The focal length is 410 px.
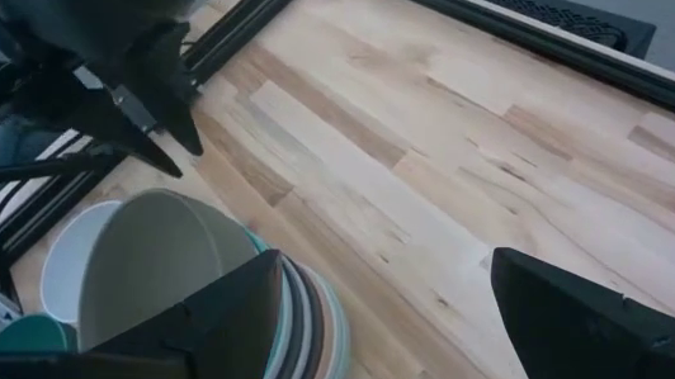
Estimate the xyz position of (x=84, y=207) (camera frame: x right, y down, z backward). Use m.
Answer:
(-0.403, 0.029, -0.664)

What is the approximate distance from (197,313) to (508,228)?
0.398 metres

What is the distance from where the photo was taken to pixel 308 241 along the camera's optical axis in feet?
1.608

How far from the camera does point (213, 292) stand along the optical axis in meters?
0.080

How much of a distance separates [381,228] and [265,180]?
7.11 inches

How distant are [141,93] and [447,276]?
12.57 inches

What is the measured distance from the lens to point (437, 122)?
0.502 metres

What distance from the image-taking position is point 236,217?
0.545 m

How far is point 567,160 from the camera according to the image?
1.393ft

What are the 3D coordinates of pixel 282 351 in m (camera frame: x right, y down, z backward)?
(-0.035, 0.103, -0.262)

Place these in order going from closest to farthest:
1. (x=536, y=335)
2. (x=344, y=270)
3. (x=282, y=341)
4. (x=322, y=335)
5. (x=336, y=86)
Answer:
(x=536, y=335) < (x=282, y=341) < (x=322, y=335) < (x=344, y=270) < (x=336, y=86)

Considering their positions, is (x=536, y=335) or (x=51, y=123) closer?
(x=536, y=335)

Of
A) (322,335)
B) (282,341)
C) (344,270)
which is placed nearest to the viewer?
(282,341)

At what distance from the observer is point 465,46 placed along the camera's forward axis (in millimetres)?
540

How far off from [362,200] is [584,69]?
297 millimetres

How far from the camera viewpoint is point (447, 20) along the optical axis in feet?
1.873

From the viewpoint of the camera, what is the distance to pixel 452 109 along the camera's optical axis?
1.652ft

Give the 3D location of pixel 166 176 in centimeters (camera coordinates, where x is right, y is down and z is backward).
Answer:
(-25.7, -1.9, -62.8)

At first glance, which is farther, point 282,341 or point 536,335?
point 282,341

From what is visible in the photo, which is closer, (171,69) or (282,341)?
(171,69)

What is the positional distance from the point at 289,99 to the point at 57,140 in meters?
0.473

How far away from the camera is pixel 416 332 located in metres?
0.401

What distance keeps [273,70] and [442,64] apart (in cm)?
26.5
